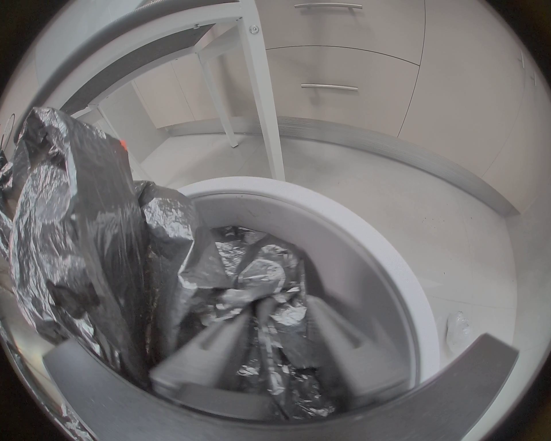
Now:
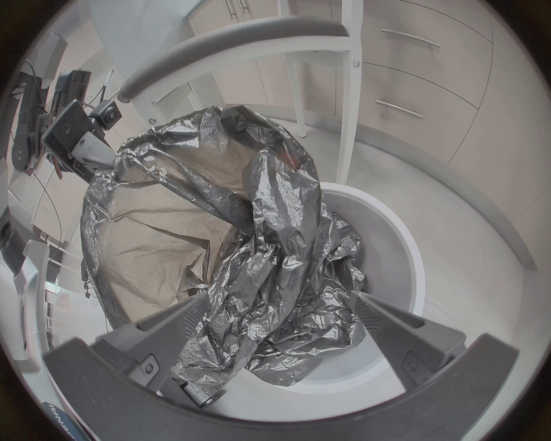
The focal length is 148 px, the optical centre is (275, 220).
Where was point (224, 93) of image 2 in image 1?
[152, 117]
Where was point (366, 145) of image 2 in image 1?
[305, 141]
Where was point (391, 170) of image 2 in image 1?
[337, 160]
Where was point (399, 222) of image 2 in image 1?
[355, 225]
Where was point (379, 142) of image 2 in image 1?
[318, 134]
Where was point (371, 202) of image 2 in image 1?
[283, 197]
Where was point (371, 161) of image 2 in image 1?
[312, 155]
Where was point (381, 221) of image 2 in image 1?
[316, 230]
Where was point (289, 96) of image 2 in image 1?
[213, 105]
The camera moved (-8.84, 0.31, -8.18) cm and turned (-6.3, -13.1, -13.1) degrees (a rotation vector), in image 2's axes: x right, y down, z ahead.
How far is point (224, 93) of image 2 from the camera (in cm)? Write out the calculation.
Same point in image 1: (152, 117)
Lens distortion: too large to triangulate
Depth by eye: about 74.5 cm
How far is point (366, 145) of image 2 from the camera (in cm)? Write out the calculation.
Same point in image 1: (305, 141)
Lens distortion: too large to triangulate
Depth by eye: about 53.3 cm
